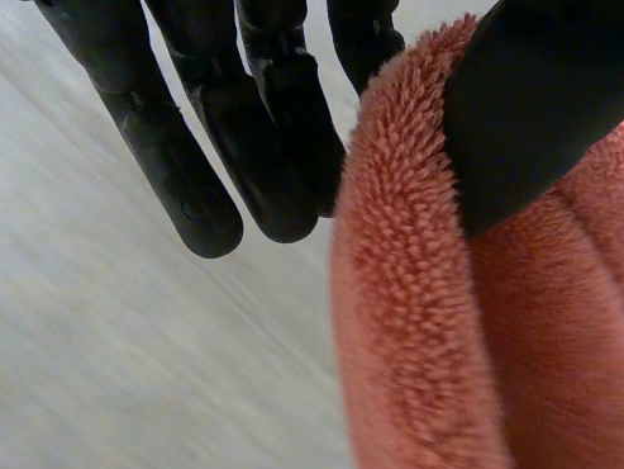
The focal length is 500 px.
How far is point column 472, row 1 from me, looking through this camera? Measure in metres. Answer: roughly 0.885 m
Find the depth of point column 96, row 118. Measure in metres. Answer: roughly 0.650 m
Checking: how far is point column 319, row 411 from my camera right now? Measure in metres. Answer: roughly 0.623 m
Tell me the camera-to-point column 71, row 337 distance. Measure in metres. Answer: roughly 0.574 m
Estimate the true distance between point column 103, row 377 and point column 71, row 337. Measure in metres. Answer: roughly 0.057 m
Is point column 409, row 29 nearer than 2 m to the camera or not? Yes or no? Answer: yes
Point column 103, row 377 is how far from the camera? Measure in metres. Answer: roughly 0.571 m
